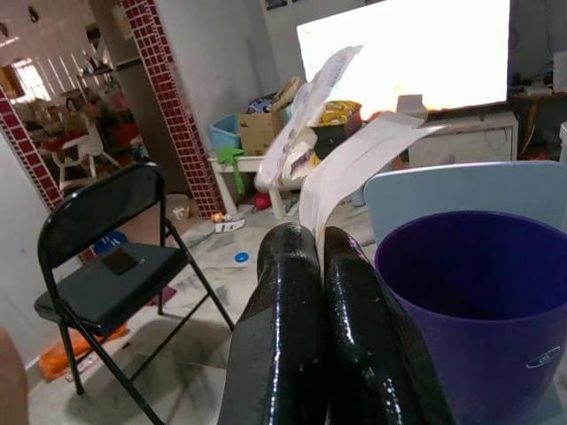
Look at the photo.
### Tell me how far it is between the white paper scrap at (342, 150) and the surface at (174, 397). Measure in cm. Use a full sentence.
The white paper scrap at (342, 150) and the surface at (174, 397) sit about 122.9 cm from each other.

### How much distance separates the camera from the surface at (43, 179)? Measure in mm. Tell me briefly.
The depth of the surface at (43, 179) is 1348 mm.

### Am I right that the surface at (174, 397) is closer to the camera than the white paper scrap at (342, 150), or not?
no

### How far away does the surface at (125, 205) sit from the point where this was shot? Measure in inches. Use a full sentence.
In camera coordinates, the surface at (125, 205) has a depth of 40.3 in.

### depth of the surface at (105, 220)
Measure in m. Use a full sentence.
Measured from the camera, the surface at (105, 220) is 0.978 m away.

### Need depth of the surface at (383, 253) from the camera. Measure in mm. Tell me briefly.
The surface at (383, 253) is at a depth of 582 mm.

